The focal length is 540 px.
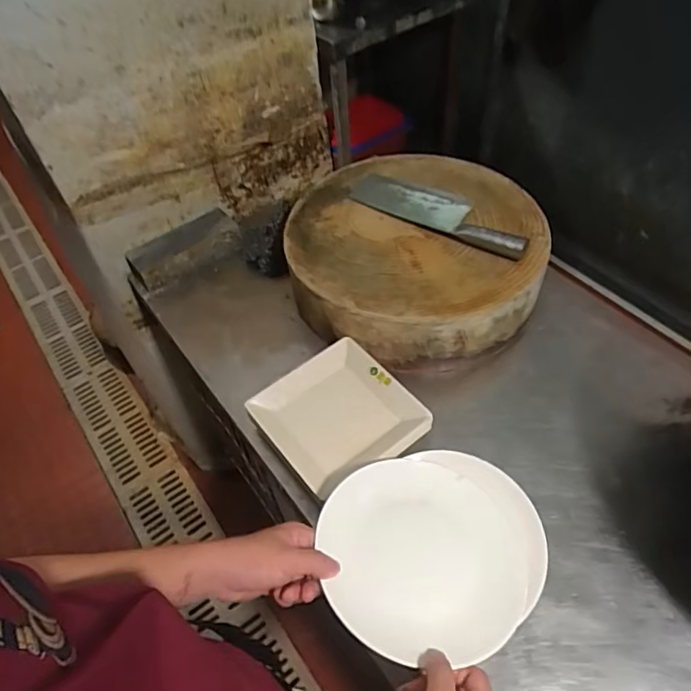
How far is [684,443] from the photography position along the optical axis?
2.357ft

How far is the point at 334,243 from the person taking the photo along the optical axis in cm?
86.7

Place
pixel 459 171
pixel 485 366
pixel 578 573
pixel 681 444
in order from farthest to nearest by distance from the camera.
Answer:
pixel 459 171 > pixel 485 366 > pixel 681 444 > pixel 578 573

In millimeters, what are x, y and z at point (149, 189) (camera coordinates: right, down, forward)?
(-356, -283, 978)

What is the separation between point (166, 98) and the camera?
90.6 cm

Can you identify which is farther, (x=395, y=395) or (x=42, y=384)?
(x=42, y=384)

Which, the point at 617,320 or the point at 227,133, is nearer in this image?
the point at 617,320

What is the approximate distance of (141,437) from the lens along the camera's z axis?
5.958 feet

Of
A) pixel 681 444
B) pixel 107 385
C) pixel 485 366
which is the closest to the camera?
pixel 681 444

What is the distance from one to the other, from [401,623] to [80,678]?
1.096 feet

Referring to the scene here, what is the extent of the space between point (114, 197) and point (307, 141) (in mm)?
408

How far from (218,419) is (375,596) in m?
0.794

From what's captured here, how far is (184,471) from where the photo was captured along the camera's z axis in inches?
67.63

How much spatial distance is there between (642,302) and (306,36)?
1.602 meters

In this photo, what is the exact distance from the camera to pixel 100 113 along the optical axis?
2.798ft

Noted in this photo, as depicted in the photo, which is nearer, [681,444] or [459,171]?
[681,444]

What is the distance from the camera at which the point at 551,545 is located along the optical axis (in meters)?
0.657

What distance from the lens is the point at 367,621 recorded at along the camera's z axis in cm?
51.7

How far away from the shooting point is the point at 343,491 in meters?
0.614

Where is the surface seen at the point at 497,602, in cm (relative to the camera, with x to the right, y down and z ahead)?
(15.5, 26.2, 54.9)

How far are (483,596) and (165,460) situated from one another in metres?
1.406

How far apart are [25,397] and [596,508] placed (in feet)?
6.713

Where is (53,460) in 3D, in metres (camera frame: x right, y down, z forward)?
(-0.988, 0.388, 1.820)
